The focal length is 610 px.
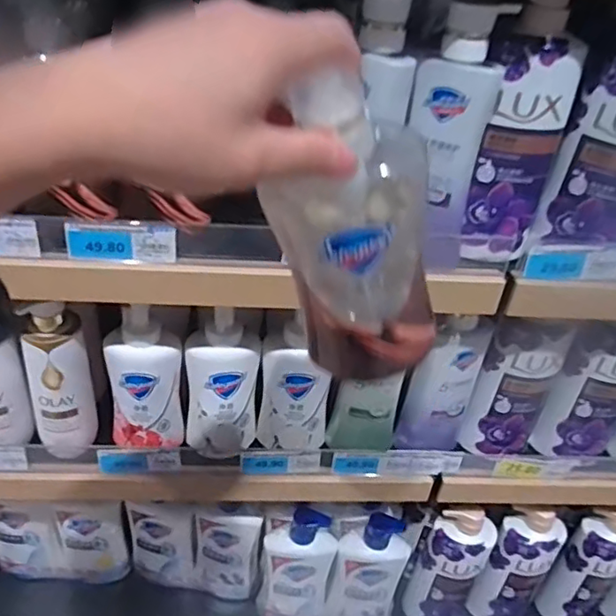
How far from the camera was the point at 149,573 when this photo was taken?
0.99 m

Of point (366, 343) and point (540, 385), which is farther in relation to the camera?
point (540, 385)

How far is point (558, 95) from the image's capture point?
53.3 centimetres

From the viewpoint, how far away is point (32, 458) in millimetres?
730

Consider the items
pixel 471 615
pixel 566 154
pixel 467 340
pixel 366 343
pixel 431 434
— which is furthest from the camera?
pixel 471 615

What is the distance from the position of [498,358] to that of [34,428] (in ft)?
1.86

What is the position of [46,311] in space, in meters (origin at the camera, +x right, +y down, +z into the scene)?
(-0.282, 0.004, 0.641)

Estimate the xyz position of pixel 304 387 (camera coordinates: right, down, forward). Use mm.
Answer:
(-5, 94, 713)

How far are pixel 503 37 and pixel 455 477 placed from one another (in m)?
0.52

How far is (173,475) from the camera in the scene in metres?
0.76

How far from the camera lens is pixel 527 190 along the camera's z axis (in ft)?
1.94

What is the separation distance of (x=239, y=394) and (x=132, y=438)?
147 mm

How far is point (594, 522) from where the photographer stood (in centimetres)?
92.3

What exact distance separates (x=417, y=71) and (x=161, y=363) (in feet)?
1.35

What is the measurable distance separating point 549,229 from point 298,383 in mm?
316

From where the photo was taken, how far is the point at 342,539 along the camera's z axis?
88.5cm

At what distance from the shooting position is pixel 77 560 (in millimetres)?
977

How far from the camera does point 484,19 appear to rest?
49.4 centimetres

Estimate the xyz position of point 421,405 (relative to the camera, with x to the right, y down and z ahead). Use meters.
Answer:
(0.137, 0.119, 0.744)

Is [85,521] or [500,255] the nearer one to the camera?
[500,255]

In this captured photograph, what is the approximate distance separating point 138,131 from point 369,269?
14.9cm

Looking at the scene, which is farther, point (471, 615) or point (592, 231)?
point (471, 615)

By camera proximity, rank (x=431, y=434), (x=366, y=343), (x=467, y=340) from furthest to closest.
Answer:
(x=431, y=434) > (x=467, y=340) > (x=366, y=343)
